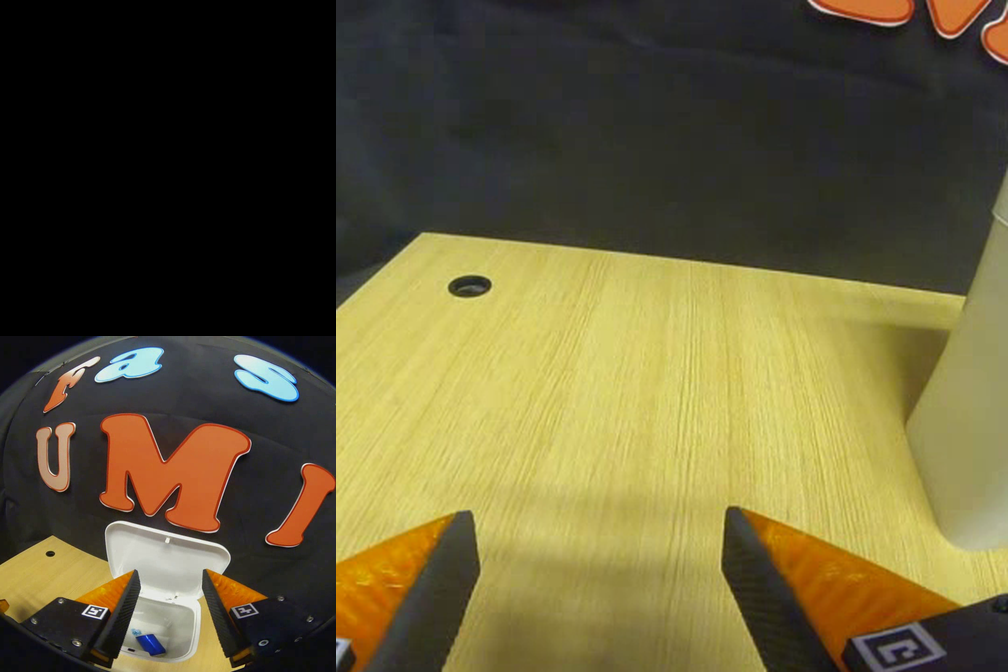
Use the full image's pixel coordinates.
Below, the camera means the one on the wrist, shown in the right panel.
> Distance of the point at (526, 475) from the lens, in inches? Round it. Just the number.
11
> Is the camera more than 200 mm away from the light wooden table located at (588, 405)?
Yes.
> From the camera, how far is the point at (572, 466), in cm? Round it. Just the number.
30
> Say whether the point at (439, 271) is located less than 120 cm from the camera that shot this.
Yes.
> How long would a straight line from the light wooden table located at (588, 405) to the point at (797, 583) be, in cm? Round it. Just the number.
26
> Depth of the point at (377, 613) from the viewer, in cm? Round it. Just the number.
8
